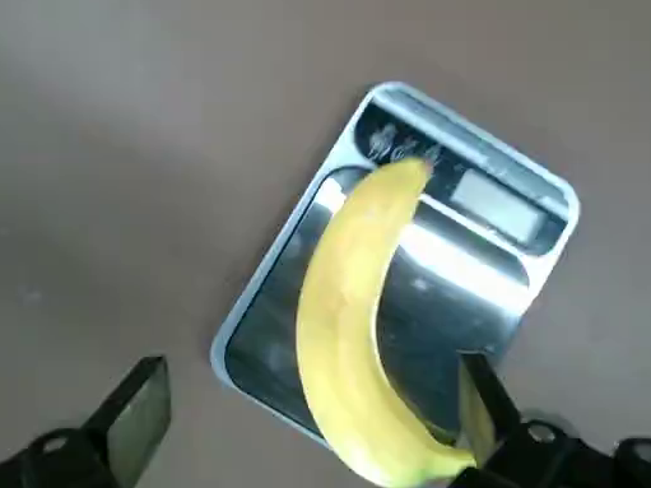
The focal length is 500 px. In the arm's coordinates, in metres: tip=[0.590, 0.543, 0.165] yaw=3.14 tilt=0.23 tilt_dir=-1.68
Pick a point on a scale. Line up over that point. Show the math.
Scale: pixel (497, 203)
Where the gripper would land: (324, 317)
Offset right in the image: about 0.101 m
Offset up in the image: about 0.059 m
Image right, in the arm's axes = (cos(yaw), sin(yaw)) = (cos(3.14), sin(3.14)) = (-1.000, 0.002)
Image up, in the arm's axes = (-sin(yaw), cos(yaw)) = (-0.002, -1.000)
Move = offset right * image right + offset up * image up = 0.101 * (-1.000, 0.002) + 0.059 * (-0.002, -1.000) = (-0.101, -0.059) m
Goal = tip + move = (0.590, 0.543) + (-0.101, -0.059) = (0.489, 0.484) m
Distance to move = sqrt((-0.101)^2 + (-0.059)^2) = 0.117 m
Lined up to begin with (within 0.02 m)? 0.117 >= 0.02, so no
